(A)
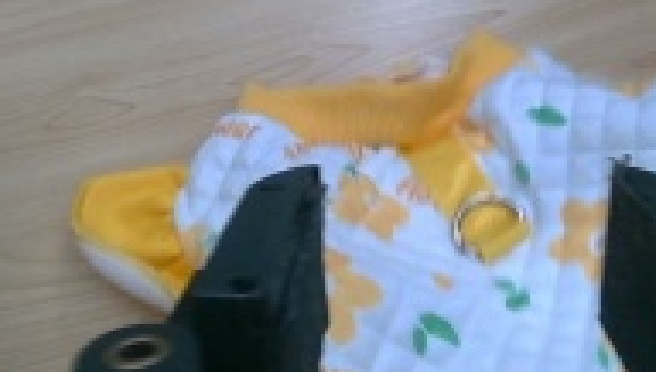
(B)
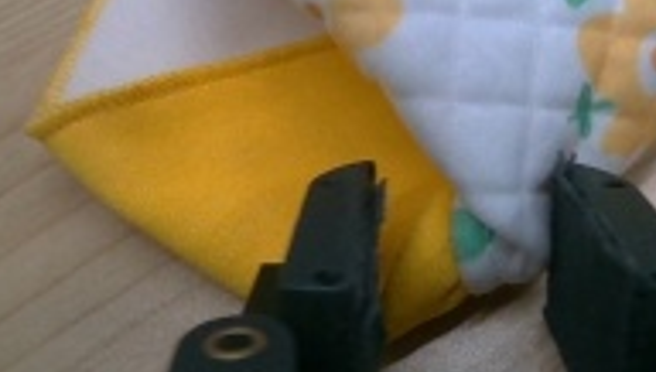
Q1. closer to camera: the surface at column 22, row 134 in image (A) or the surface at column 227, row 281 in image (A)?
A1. the surface at column 227, row 281 in image (A)

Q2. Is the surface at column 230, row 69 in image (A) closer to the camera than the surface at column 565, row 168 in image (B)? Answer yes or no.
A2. no

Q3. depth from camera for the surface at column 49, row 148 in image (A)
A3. about 27.4 cm

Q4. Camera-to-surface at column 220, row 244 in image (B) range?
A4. about 9.9 cm

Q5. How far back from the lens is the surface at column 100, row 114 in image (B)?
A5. about 10.5 cm

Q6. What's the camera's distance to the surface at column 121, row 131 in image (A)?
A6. about 28.0 cm

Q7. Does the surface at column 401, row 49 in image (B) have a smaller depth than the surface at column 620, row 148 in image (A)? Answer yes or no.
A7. yes

